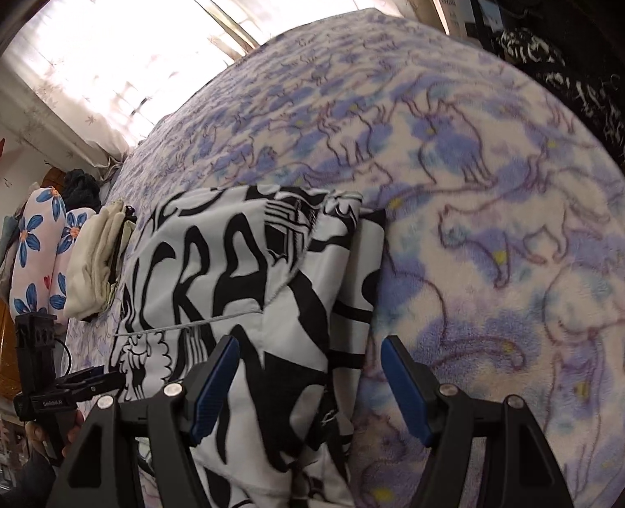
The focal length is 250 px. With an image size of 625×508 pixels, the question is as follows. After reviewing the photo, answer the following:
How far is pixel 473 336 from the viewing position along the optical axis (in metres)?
0.126

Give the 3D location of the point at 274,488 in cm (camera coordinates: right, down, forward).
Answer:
(-1.8, 11.1, 8.0)

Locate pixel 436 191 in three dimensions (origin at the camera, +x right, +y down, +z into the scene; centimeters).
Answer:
(10.1, -5.3, 18.5)

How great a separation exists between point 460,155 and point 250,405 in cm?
24.4

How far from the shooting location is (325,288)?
0.151 m

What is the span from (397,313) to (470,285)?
0.054 m

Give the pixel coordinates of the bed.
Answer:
(494, 203)

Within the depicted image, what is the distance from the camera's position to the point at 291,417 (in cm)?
10.8

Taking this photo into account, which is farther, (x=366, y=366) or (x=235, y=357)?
(x=366, y=366)

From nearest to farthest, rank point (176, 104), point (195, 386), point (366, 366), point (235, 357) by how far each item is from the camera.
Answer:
point (195, 386) < point (235, 357) < point (366, 366) < point (176, 104)

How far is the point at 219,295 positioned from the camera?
0.170 meters

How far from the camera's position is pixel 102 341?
378mm

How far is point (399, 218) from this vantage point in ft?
0.625

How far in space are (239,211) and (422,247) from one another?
0.142m

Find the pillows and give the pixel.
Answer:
(41,252)

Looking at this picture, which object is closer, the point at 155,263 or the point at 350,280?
the point at 350,280

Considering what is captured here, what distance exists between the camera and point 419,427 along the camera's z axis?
0.061m

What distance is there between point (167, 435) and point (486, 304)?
0.568ft

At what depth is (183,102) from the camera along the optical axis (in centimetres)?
106.7
